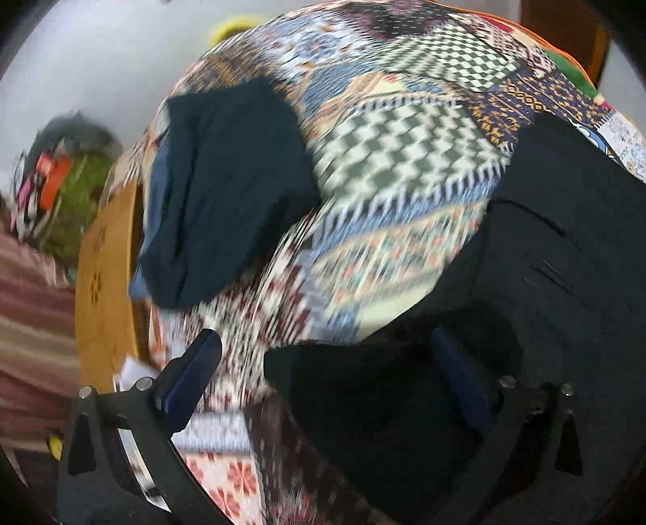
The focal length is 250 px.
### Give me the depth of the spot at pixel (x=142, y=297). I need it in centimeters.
26.3 centimeters

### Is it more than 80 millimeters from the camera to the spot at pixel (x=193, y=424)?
yes

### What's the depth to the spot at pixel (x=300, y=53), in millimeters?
358 millimeters

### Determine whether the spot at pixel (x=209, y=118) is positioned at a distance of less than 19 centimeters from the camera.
no

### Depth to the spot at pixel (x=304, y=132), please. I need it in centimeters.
24.9 centimeters

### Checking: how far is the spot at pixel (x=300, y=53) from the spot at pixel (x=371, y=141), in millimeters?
370 millimeters

